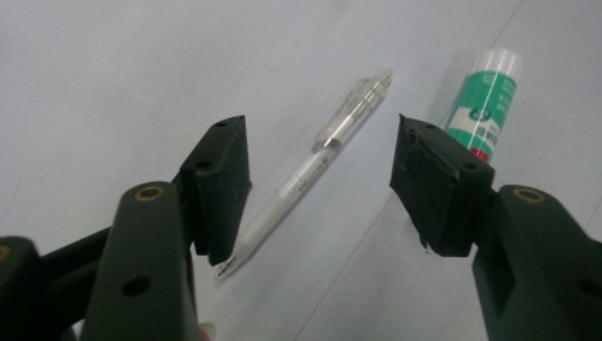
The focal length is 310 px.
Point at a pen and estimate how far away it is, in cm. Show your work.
Location: (364, 98)
Edge pixels: (219, 279), (387, 70)
Apparent size = sqrt((387 - 219)^2 + (279 - 70)^2) = 268 px
Physical size: about 15.2 cm
Depth = focal length * physical size / apparent size = 310 * 15.2 / 268 = 17.6 cm
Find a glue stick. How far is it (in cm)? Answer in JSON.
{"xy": [483, 101], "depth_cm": 15.3}
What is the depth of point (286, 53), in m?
0.187
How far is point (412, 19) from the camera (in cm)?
18.9
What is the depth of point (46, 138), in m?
0.181
